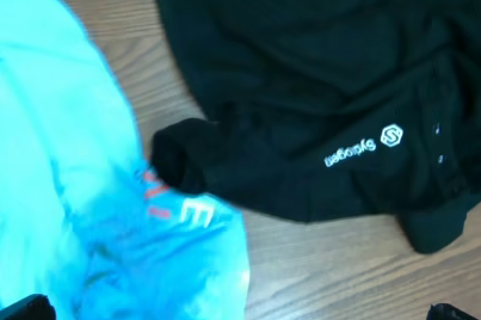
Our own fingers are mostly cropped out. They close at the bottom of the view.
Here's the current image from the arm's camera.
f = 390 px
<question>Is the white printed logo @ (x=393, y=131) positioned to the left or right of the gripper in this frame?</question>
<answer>Right.</answer>
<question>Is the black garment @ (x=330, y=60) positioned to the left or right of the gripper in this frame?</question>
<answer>Right.</answer>
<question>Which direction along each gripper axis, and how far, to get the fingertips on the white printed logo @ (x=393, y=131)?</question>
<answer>16.6 cm to the right / 6.7 cm down / 33.5 cm forward.</answer>
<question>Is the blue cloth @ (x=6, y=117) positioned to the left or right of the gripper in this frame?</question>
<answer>Left.</answer>
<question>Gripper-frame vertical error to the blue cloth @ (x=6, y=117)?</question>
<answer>4.0 cm down.</answer>
